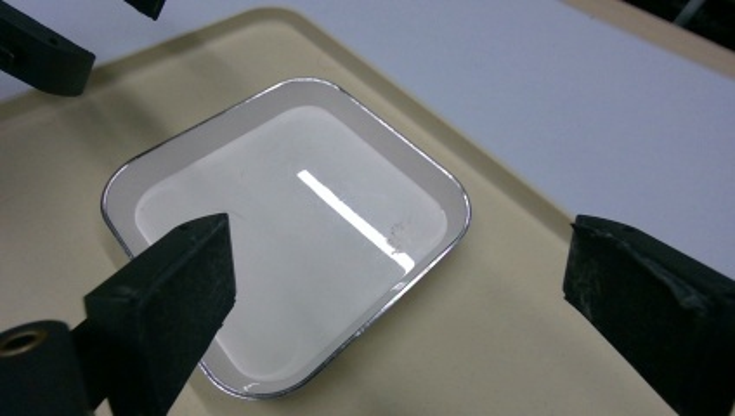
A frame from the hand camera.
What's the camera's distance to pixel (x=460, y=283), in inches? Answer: 7.5 inches
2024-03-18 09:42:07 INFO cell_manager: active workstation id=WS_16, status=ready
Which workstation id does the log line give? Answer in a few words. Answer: WS_16
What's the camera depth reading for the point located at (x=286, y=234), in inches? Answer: 7.9 inches
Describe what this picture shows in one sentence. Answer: A shallow white dish with a shiny metallic-looking rim sits on a beige tray on a pale surface, with dark gripper fingers reaching in from the edges.
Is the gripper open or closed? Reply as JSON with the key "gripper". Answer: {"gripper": "open"}
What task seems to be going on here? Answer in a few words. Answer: Possibly reaching for the white dish
